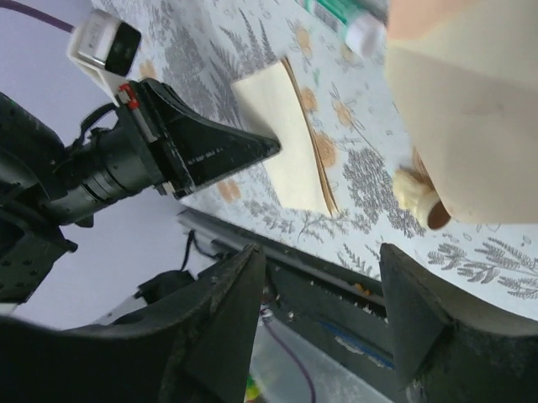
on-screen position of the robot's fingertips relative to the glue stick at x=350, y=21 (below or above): Below
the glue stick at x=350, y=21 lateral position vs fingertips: Right 1.5 cm
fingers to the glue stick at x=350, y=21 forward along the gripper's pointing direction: 11.2 cm
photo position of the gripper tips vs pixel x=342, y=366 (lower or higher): Higher
